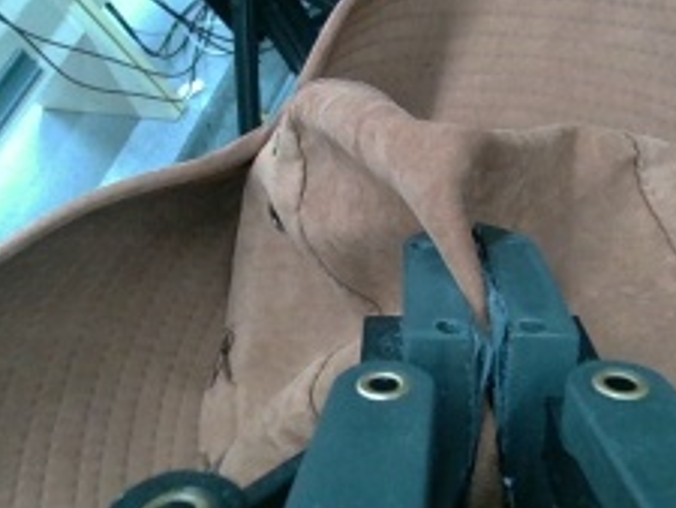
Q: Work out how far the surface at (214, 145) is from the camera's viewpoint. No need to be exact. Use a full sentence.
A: From the lens, the surface at (214, 145) is about 1.6 m away.
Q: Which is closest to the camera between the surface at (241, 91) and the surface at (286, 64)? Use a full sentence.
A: Of the surface at (241, 91) and the surface at (286, 64), the lower depth value goes to the surface at (241, 91).
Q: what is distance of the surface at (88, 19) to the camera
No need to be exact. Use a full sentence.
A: In camera coordinates, the surface at (88, 19) has a depth of 1.4 m.
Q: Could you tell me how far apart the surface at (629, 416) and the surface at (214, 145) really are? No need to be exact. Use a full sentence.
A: The real-world distance between the surface at (629, 416) and the surface at (214, 145) is approximately 1.6 m.
